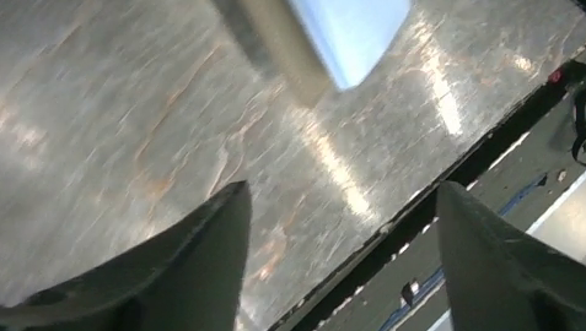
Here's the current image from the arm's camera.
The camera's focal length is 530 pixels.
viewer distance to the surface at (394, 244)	36.0 centimeters
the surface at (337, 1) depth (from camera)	19.9 centimeters
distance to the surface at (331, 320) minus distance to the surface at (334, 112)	9.4 centimeters
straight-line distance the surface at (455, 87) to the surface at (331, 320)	17.4 centimeters
